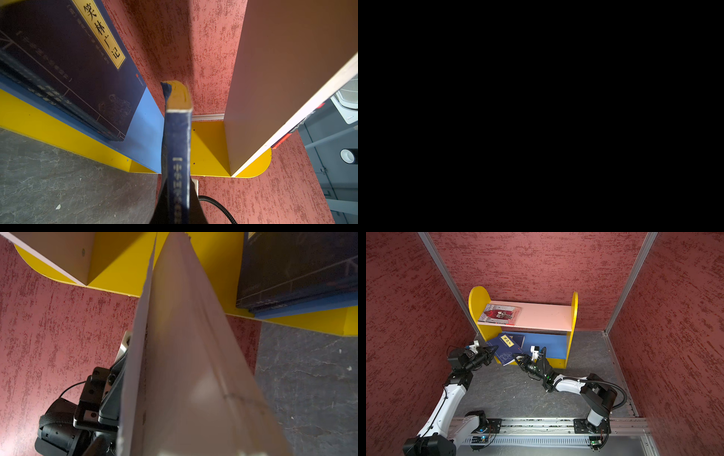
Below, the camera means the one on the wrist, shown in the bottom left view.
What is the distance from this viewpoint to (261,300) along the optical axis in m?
0.228

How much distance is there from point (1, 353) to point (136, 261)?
1.870ft

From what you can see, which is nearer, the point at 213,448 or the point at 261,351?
the point at 213,448

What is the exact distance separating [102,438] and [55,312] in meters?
0.598

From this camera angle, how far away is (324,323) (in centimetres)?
31.1

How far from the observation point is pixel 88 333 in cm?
55.7

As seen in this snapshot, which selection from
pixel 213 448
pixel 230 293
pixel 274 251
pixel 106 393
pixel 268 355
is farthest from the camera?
pixel 268 355

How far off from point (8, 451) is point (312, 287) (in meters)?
0.798

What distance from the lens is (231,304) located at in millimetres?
294

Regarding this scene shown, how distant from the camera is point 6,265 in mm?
528

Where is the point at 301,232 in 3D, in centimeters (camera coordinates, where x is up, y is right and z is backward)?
(8.9, 10.3, -17.5)

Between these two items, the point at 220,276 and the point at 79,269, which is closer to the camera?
the point at 79,269

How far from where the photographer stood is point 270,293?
0.694 feet

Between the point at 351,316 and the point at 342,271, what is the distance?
21.9cm

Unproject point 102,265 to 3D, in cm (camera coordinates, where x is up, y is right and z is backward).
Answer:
(11.1, -11.6, -26.8)

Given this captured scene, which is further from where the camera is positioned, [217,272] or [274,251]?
[217,272]

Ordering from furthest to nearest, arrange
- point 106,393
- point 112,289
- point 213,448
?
point 112,289
point 106,393
point 213,448

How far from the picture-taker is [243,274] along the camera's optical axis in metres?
0.283

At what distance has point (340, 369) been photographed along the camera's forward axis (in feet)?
1.065

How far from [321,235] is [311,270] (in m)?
0.023

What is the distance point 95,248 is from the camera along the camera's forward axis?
0.870 feet

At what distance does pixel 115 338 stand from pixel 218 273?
0.388 metres

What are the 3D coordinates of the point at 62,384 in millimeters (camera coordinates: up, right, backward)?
(-119, -364, -543)
